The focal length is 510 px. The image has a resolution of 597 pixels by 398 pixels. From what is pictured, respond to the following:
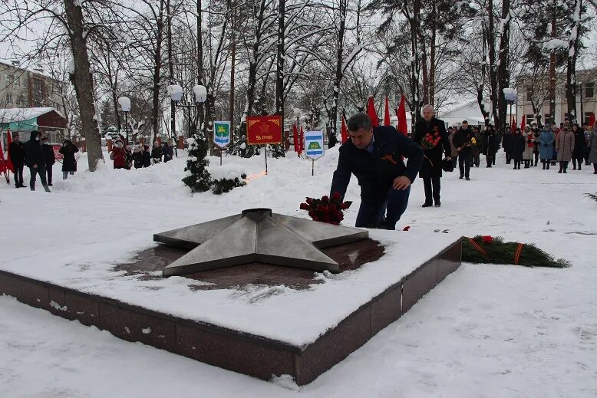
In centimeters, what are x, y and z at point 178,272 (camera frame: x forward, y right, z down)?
(380, -89, 55)

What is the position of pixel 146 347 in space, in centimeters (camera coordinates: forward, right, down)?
(311, -92, 91)

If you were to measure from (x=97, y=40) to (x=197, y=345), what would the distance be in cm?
1652

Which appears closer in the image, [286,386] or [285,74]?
[286,386]

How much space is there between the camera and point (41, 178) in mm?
15109

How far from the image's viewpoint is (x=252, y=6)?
81.8 feet

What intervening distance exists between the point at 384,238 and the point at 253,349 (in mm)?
2505

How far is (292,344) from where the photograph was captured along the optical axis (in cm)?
249

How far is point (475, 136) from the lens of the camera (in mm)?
16375

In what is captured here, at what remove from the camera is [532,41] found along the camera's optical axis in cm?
2575

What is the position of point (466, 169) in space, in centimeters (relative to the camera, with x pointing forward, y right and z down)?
(1512, 499, -89)

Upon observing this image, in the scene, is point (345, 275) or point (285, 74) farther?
point (285, 74)

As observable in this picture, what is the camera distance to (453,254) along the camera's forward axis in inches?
189

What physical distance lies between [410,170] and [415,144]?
1.29 ft

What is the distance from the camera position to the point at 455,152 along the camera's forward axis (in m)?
16.7

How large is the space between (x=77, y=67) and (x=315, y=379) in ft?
56.1

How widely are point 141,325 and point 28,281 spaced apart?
1.35 metres

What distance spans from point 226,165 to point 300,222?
8.11 metres

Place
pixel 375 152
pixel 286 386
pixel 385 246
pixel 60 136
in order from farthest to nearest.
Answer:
pixel 60 136 → pixel 375 152 → pixel 385 246 → pixel 286 386

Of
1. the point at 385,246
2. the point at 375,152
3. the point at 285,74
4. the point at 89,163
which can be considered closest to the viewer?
the point at 385,246

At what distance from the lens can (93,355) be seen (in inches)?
120

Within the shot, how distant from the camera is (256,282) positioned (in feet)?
11.7

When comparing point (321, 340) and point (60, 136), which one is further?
point (60, 136)
